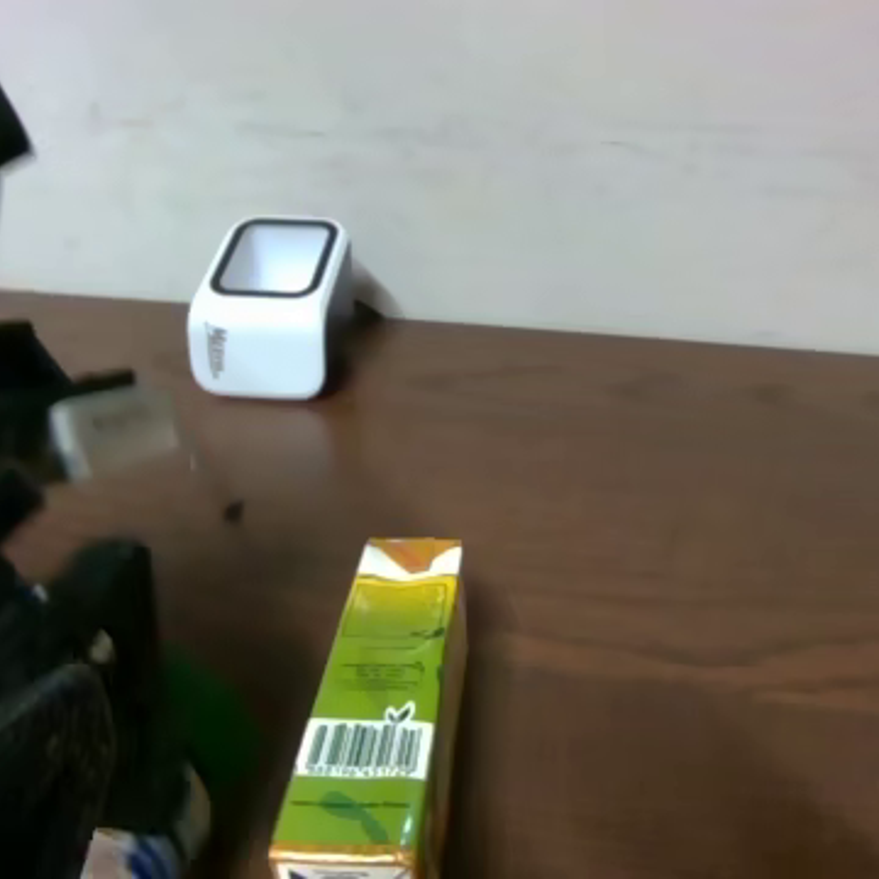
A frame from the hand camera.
Would lining up on the carton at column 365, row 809 mean heading right?
A: No
B: Yes

A

Is the carton beyond where the jaws end up after a 0.16 metres advance along their pointing direction?
A: Yes
B: No

B

